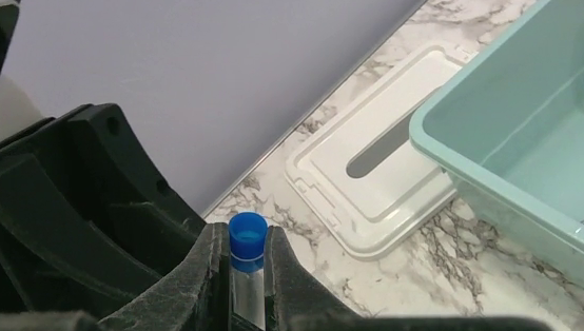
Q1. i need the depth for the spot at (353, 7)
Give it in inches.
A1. 28.8 in.

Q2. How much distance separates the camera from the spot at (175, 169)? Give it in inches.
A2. 26.5 in.

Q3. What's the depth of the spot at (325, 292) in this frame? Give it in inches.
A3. 3.5 in.

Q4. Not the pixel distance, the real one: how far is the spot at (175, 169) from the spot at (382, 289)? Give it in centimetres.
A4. 35.4 cm.

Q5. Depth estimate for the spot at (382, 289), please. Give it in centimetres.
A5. 47.4 cm.

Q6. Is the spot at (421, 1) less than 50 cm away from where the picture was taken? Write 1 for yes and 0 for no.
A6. 0

